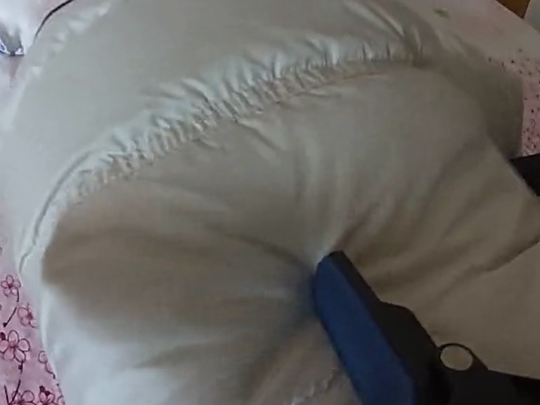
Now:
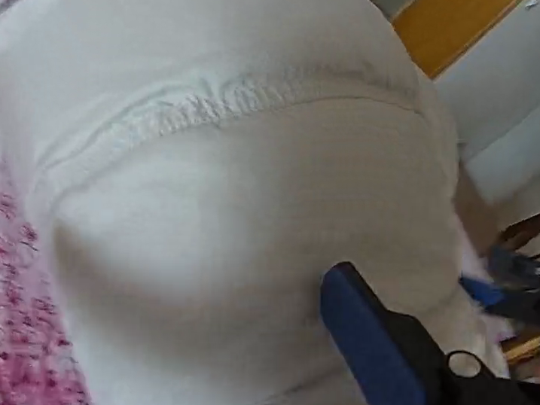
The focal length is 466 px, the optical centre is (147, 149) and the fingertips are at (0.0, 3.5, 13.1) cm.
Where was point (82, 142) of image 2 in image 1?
[33, 230]
